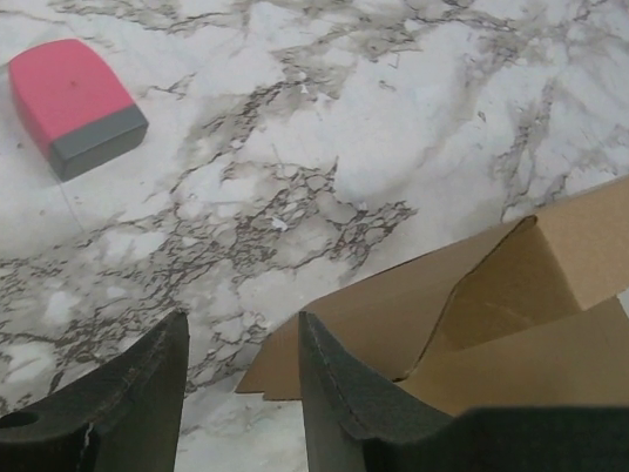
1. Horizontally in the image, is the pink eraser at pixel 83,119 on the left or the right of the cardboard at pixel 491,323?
Left.
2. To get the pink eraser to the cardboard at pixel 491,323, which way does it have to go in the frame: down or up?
Down.
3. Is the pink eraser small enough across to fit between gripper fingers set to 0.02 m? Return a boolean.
False
